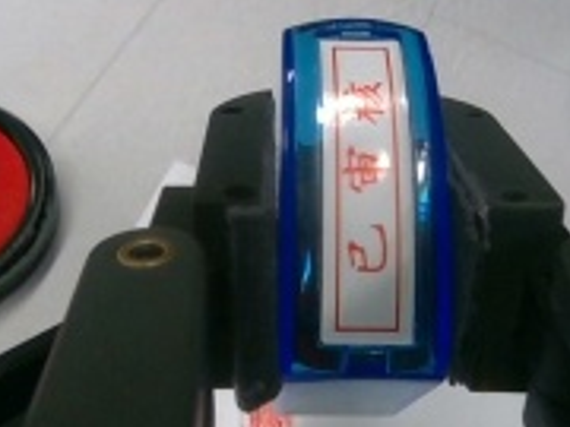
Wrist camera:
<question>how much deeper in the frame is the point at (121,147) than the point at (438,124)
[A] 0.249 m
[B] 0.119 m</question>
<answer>[B] 0.119 m</answer>
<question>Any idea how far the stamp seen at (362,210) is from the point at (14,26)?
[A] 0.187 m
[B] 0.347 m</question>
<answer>[A] 0.187 m</answer>
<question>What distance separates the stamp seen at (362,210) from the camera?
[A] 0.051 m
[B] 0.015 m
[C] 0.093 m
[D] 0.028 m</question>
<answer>[C] 0.093 m</answer>
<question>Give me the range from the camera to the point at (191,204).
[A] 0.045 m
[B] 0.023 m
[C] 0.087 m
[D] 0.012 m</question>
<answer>[C] 0.087 m</answer>
